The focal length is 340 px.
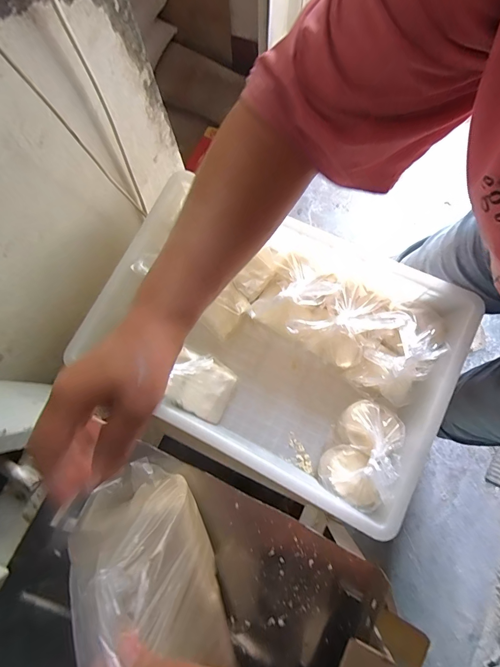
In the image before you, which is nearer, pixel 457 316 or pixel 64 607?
pixel 64 607

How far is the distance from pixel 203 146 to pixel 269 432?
1.04 m

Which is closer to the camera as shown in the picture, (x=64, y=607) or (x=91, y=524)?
(x=91, y=524)

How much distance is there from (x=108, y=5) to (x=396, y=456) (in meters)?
0.75

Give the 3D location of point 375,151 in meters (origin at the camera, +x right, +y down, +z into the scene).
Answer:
(0.092, -0.134, 0.251)

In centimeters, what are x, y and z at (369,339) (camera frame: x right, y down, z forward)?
(21.0, 1.0, 59.8)

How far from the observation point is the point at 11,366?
560 millimetres

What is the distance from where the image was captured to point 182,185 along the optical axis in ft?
2.10

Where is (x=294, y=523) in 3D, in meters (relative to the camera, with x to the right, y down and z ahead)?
(0.047, 0.197, 0.353)

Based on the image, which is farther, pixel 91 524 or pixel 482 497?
pixel 482 497

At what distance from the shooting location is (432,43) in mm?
178

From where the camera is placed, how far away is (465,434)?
0.67 m

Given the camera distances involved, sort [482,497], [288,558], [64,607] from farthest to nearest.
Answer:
[482,497] → [64,607] → [288,558]

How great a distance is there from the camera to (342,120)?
0.747 feet

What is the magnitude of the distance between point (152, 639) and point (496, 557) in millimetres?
1152

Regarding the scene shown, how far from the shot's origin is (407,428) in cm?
55.7

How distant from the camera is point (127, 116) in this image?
1.824ft

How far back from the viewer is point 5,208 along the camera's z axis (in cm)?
44.1

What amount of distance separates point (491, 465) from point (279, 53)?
46.82 inches

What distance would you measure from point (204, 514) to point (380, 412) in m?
0.34

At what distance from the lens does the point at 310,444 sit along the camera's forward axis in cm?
62.6

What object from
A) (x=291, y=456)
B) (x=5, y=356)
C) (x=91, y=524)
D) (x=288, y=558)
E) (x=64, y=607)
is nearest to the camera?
(x=91, y=524)

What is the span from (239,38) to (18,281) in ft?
3.85
